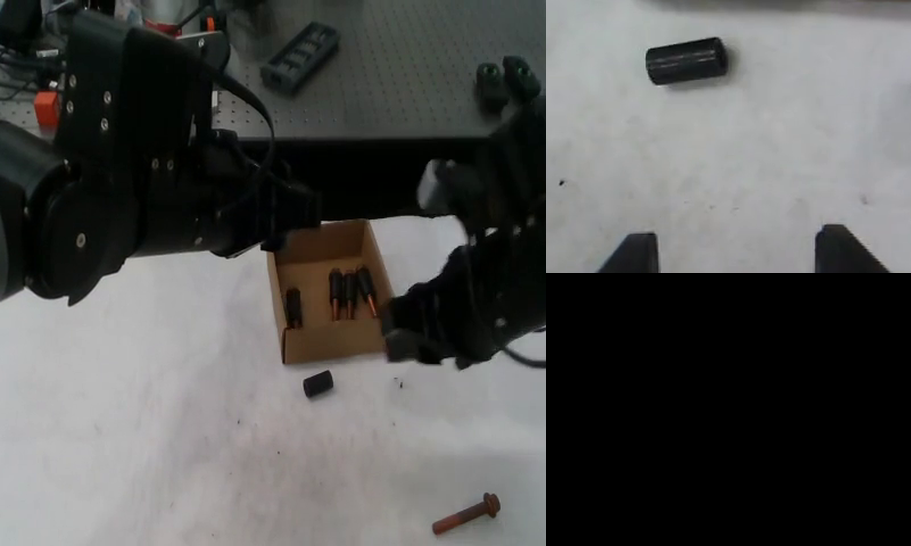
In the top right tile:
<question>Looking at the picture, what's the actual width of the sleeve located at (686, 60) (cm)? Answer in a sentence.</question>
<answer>I'd say 1.7 cm.</answer>
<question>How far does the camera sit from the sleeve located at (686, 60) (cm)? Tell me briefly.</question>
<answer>Depth: 25.1 cm.</answer>
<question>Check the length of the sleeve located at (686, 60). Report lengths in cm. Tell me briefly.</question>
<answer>Roughly 3.6 cm at its longest.</answer>
